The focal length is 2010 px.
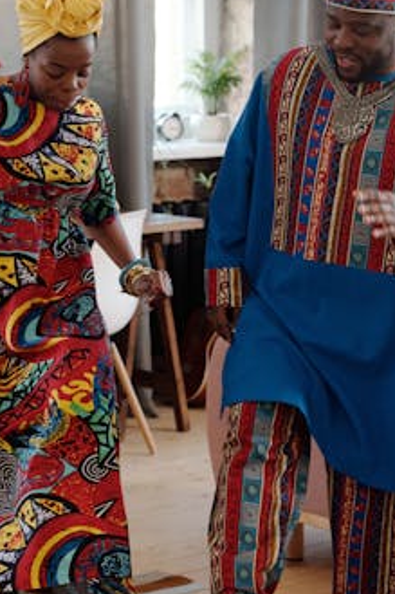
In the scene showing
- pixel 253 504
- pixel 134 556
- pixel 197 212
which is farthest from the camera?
pixel 197 212

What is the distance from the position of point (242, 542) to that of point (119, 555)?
11.8 inches

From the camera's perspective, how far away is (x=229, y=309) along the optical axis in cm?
395

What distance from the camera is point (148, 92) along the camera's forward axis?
269 inches

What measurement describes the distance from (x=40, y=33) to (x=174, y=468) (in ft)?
8.05

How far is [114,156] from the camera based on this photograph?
6793 millimetres

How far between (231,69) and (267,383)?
378 cm

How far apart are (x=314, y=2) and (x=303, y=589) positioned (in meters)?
3.17

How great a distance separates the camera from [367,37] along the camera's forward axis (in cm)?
379

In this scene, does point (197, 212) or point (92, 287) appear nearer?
point (92, 287)

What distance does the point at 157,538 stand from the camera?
16.9 ft

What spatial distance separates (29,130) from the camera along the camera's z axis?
3.86 m

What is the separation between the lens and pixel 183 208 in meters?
7.11

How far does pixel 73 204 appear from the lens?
156 inches

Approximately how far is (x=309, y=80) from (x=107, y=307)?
79.3 inches

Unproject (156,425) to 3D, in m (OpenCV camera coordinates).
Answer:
(-0.14, 0.43, 6.77)

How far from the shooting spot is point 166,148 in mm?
7124

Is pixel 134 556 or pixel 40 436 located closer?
pixel 40 436

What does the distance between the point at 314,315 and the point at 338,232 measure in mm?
167

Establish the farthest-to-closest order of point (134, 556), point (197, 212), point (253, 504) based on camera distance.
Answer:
point (197, 212) > point (134, 556) > point (253, 504)

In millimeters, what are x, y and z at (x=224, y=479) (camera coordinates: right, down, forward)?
(52, 346, 3835)

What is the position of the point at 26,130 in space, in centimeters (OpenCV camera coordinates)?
(-33, -32, 385)

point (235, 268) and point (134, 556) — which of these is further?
point (134, 556)
